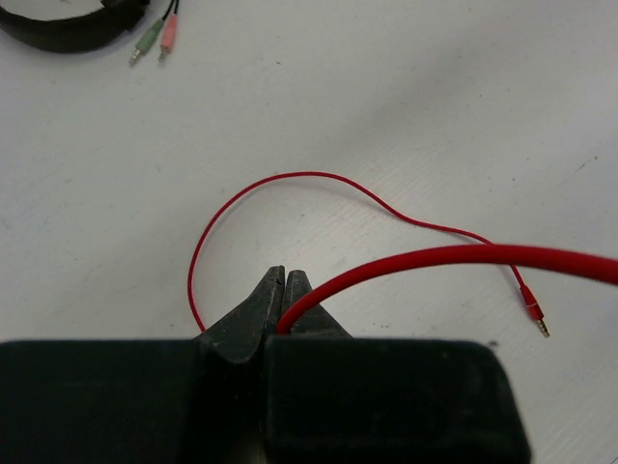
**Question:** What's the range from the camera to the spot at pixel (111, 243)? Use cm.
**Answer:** 27.6 cm

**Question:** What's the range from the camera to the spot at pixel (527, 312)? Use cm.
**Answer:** 26.4 cm

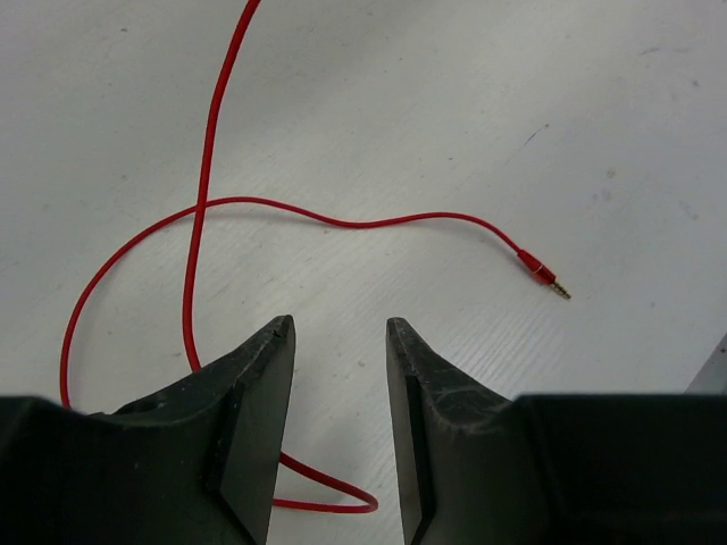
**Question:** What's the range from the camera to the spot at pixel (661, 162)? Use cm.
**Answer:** 27.4 cm

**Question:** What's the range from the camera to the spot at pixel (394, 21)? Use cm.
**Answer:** 28.1 cm

